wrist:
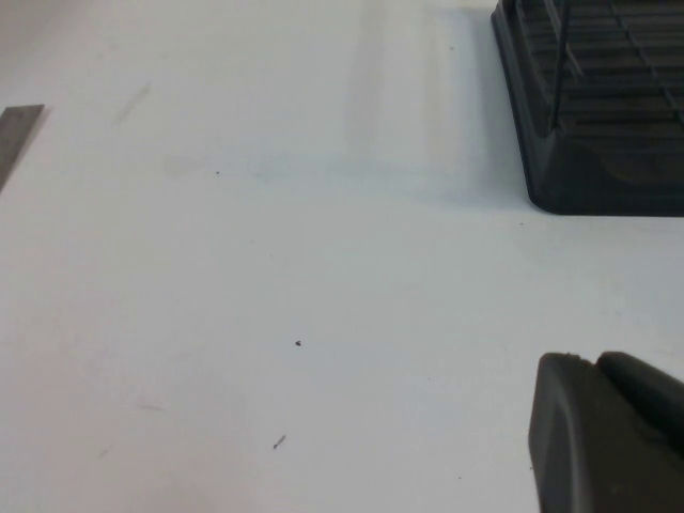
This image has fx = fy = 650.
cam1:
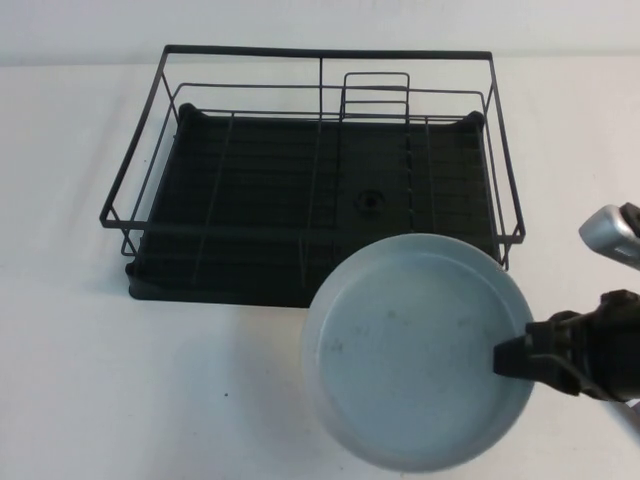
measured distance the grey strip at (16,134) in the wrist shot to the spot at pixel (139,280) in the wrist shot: 194mm.
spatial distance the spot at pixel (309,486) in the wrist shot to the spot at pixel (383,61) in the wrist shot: 351mm.
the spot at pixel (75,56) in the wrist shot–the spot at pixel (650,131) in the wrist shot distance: 449mm.
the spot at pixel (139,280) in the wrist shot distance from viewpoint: 356mm.
